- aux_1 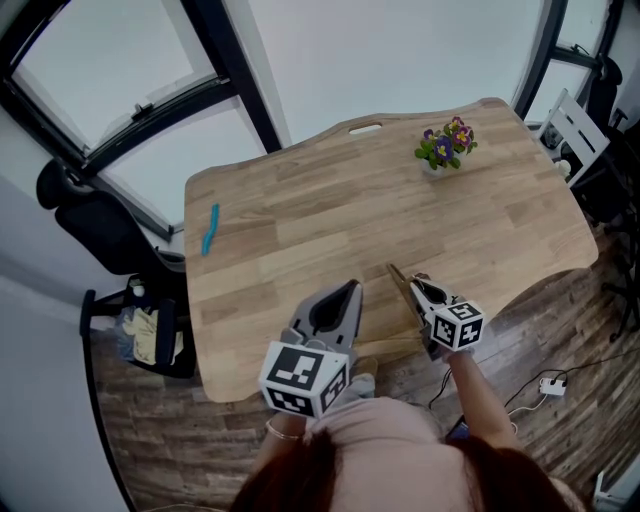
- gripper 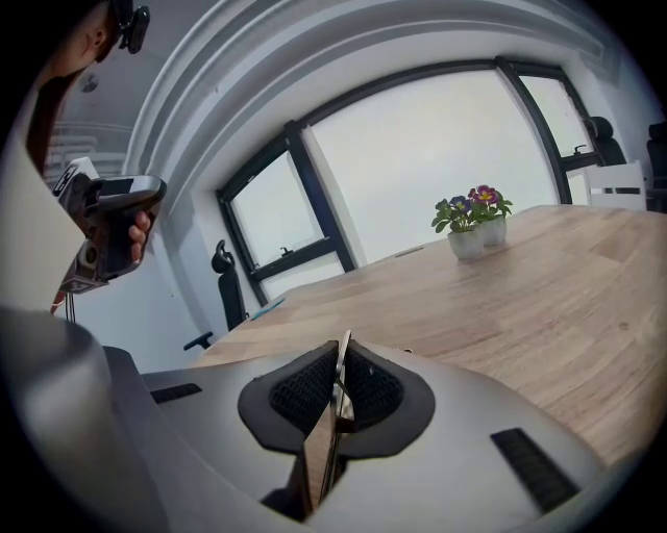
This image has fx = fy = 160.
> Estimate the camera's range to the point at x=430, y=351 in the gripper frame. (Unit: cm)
14.8
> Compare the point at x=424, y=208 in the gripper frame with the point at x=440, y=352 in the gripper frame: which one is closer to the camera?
point at x=440, y=352 in the gripper frame
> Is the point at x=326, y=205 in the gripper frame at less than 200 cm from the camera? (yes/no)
yes
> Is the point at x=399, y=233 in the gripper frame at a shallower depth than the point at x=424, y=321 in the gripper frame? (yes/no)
no
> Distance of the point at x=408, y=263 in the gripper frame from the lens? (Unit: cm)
47.0
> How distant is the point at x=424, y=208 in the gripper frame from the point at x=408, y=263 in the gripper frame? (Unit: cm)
59.6
